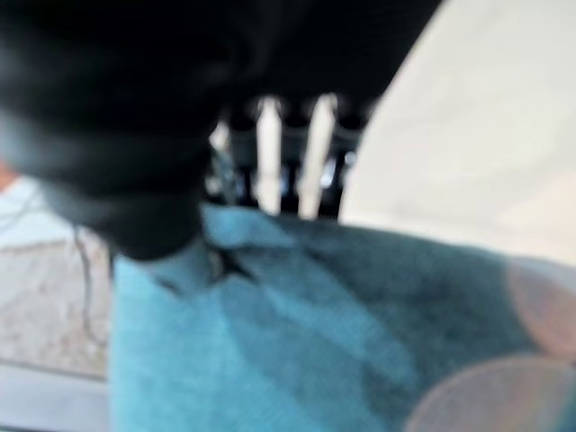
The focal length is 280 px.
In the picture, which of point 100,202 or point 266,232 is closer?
point 100,202

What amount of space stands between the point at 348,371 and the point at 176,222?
6.7cm

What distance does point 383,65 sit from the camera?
0.064 meters

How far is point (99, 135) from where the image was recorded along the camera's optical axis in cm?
4.6

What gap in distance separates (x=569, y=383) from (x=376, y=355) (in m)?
0.056

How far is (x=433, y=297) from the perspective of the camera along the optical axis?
0.302ft

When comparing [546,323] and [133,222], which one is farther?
[546,323]

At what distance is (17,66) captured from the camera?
37 mm

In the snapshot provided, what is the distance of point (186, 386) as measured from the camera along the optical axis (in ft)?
0.302

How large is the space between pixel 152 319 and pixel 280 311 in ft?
0.144

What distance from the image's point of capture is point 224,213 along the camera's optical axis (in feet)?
0.333

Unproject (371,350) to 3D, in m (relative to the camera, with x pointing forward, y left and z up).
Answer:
(0.087, -0.030, -0.037)

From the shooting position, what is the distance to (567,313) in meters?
0.090

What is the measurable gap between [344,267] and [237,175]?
54mm

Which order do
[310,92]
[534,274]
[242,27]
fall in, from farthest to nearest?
[534,274] > [310,92] > [242,27]

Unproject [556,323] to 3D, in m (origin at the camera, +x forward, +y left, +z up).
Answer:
(0.089, -0.090, -0.030)

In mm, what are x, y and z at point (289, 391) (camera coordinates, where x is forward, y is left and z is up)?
(87, -5, -50)

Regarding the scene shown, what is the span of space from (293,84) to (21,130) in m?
0.052

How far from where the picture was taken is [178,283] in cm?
8.6

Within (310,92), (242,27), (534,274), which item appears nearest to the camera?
(242,27)

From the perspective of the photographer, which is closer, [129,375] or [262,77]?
[262,77]

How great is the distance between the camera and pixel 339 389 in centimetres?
8.6

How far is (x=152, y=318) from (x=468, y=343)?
0.335 ft
